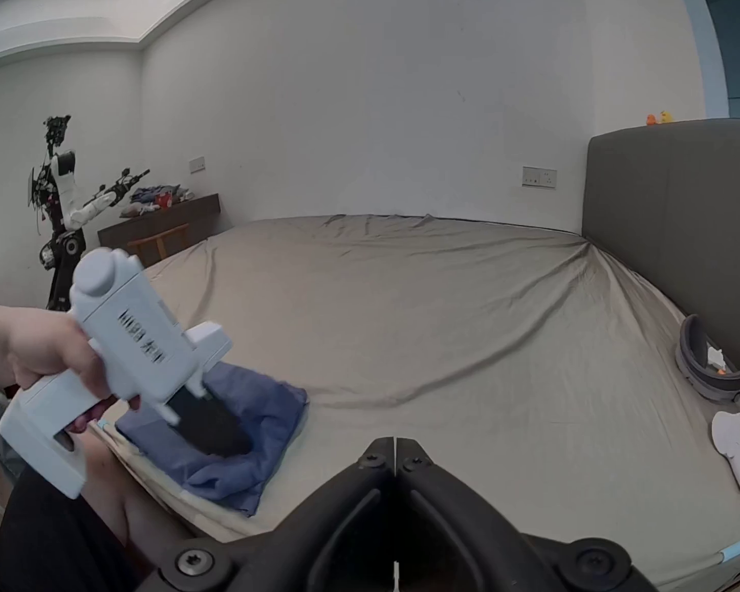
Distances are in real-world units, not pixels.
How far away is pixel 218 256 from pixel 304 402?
940 millimetres

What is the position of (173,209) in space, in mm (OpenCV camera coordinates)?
(-1216, -548, 1499)

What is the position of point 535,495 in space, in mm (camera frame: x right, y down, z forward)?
(153, 187, 200)

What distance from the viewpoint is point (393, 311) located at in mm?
554

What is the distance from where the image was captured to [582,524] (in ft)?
0.512

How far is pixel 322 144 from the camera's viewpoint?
147.1 centimetres

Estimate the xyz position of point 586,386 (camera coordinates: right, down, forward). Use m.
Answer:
(0.297, 0.121, 0.313)

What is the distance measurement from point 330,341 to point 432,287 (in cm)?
28.0

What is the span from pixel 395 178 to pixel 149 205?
1.508 m

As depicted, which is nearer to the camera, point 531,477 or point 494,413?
point 531,477

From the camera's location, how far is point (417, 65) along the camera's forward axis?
3.762ft

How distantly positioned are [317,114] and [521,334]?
1541 millimetres

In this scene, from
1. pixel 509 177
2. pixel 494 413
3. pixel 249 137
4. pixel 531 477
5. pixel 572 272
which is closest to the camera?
pixel 531 477

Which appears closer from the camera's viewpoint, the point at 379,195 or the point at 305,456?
the point at 305,456

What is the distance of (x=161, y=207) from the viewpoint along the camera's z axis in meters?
1.473

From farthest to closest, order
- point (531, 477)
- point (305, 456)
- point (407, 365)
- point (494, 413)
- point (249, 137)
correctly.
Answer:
point (249, 137) > point (407, 365) > point (494, 413) > point (305, 456) > point (531, 477)

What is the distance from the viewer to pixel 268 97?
143.2 cm

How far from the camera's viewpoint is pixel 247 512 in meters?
0.209

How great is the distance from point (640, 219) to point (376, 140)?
48.64 inches

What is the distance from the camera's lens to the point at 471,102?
1.151 metres

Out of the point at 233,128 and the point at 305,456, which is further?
the point at 233,128

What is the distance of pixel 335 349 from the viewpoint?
454 millimetres

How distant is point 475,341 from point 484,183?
1134 mm
